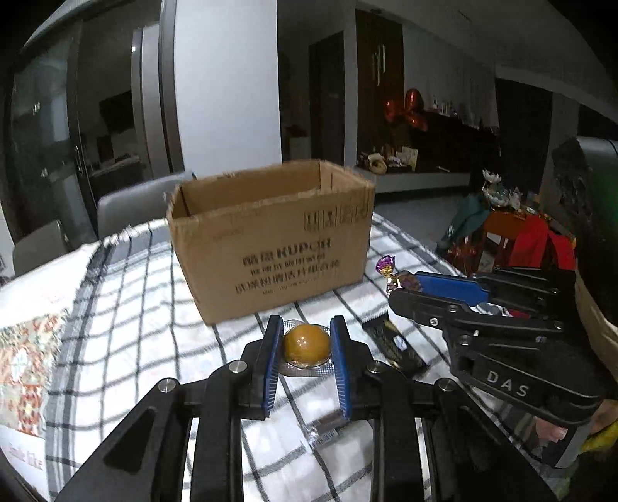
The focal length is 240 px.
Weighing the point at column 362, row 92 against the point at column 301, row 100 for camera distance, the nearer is the point at column 362, row 92.
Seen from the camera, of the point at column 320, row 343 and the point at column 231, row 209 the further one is the point at column 231, row 209.
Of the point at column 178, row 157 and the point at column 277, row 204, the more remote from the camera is the point at column 178, row 157.
